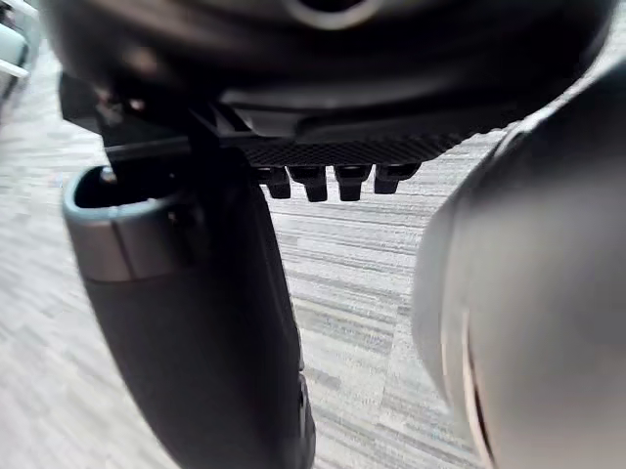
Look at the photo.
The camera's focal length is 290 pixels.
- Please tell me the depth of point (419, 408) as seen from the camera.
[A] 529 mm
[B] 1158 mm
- A
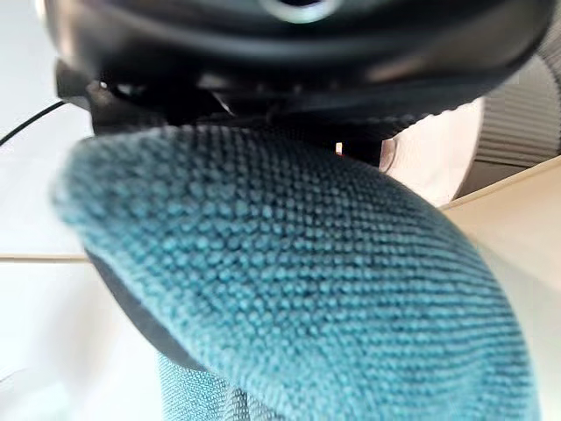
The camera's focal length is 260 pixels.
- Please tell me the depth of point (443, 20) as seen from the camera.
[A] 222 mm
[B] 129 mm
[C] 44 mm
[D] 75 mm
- C
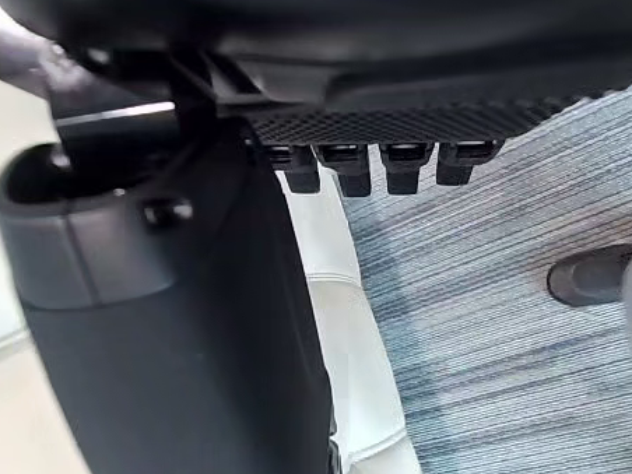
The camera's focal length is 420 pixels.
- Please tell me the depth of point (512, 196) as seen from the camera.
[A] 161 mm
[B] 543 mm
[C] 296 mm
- B
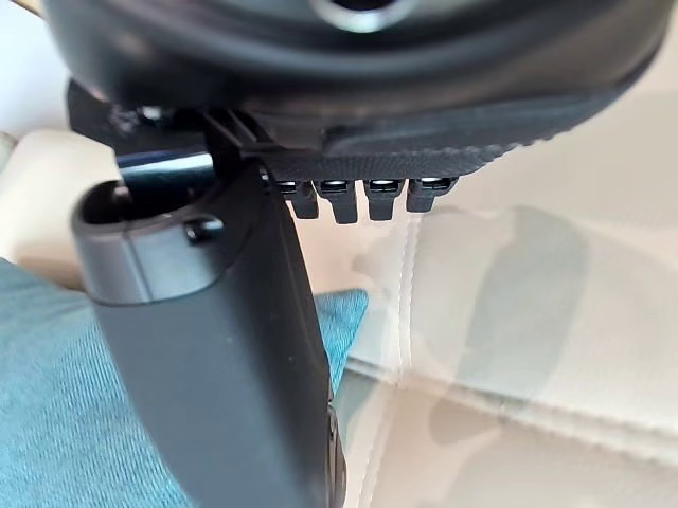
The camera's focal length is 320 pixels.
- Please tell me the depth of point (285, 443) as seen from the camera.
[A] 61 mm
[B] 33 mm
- A
